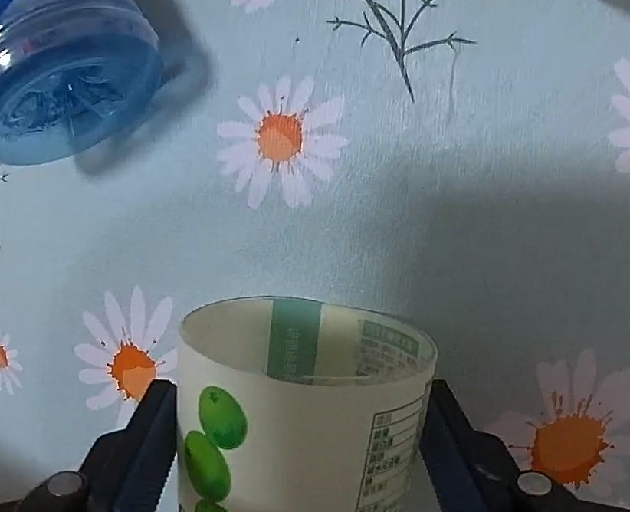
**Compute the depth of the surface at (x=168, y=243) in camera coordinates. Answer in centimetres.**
15.3

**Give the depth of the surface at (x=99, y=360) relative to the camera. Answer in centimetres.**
16.9

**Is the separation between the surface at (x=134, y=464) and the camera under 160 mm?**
Yep

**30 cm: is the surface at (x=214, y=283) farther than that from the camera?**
Nope

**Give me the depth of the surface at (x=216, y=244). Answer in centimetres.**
14.8

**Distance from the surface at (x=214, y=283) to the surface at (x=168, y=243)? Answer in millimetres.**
22

